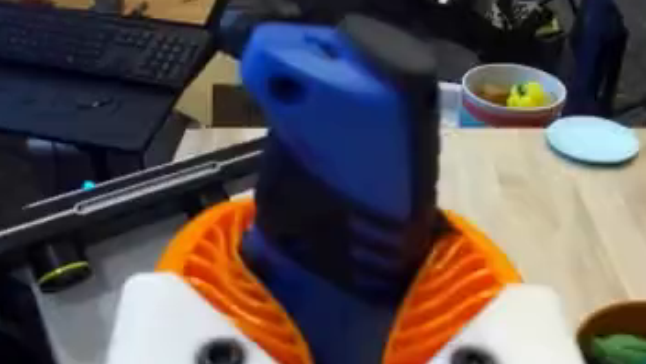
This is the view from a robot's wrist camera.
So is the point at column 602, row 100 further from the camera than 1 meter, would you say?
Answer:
Yes.
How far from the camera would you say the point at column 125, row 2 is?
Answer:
1.65 meters.
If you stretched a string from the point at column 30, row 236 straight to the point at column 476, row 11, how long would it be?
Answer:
2.50 meters.
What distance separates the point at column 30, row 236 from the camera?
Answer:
0.26 meters.
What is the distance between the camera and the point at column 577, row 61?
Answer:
2.24 meters.
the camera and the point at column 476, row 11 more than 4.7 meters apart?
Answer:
No.
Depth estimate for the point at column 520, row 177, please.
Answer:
0.81 meters.
